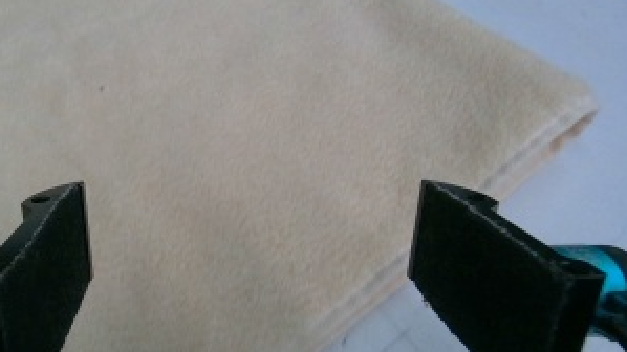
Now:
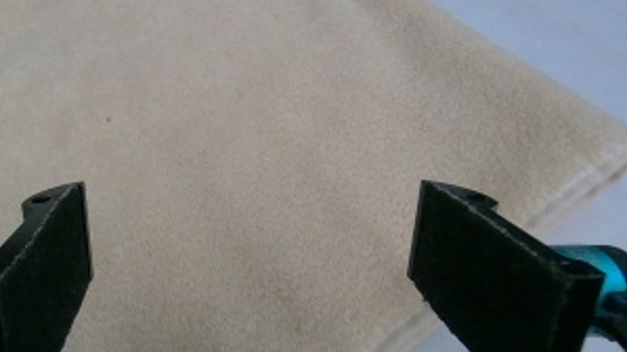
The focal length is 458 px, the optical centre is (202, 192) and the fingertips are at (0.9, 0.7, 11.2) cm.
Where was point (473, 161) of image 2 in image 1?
[448, 119]
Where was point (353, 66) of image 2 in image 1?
[333, 37]
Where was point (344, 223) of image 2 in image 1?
[331, 176]
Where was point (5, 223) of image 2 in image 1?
[3, 184]
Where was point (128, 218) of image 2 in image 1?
[125, 176]
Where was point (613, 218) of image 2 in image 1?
[577, 172]
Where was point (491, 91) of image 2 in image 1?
[462, 56]
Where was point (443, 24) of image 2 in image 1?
out of view
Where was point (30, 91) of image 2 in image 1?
[23, 63]
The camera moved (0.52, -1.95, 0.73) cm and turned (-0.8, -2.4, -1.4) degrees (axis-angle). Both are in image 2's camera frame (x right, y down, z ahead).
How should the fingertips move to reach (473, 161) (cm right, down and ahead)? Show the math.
In image 1: (448, 119)
Lens distortion: small
Corrected for the turn = (448, 119) rotated by (0.8, 2.4, 1.4) degrees = (476, 117)
Parallax in y = 117 - 161 = -44 px
Pixels from centre = 117 - 192 = -75 px
Depth = (focal length * move down - pixels from centre * move ahead) / parallax = (458 * (-1.95) - (-75) * 0.73) / (-44) = (-893.1 - (-54.75)) / (-44) = -838.35 / (-44) = 19.1 cm
Right of the camera: about 11.5 cm
Down from the camera: about -1.3 cm
Offset = (right, down, depth) - fingertips = (11.5, -1.3, 19.1) - (0.9, 0.7, 11.2) = (10.6, -2.0, 7.9) cm
Would closing now pinch that exact spot? no
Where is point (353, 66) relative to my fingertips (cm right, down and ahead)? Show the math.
In image 1: (333, 37)
Lens distortion: small
Corrected for the turn = (333, 37) rotated by (0.8, 2.4, 1.4) degrees = (359, 31)
Parallax in y = 31 - 66 = -35 px
Pixels from centre = 31 - 192 = -161 px
Depth = (focal length * move down - pixels from centre * move ahead) / parallax = (458 * (-1.95) - (-161) * 0.73) / (-35) = (-893.1 - (-117.53)) / (-35) = -775.57 / (-35) = 22.2 cm
Right of the camera = (x - centre x) * depth / focal length = (353 - 202) * 22.2 / 458 = 7.3 cm
Down from the camera = (y - centre y) * depth / focal length = (66 - 192) * 22.2 / 458 = -6.1 cm
Offset = (right, down, depth) - fingertips = (7.3, -6.1, 22.2) - (0.9, 0.7, 11.2) = (6.4, -6.8, 11.0) cm
Would closing now pinch that exact spot? no
